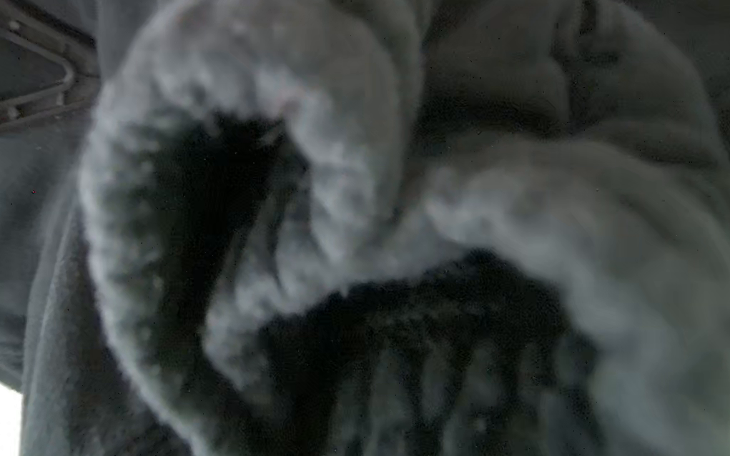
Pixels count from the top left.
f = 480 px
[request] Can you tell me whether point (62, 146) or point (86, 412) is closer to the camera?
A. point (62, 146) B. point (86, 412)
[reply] B. point (86, 412)
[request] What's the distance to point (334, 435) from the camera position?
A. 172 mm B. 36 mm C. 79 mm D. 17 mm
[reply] C. 79 mm
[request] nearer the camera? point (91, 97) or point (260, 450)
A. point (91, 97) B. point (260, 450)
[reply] B. point (260, 450)
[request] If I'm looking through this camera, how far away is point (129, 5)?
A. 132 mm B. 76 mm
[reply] A. 132 mm
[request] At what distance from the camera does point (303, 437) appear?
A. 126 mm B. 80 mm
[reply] B. 80 mm
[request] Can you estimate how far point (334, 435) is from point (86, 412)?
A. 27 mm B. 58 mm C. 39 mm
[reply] B. 58 mm
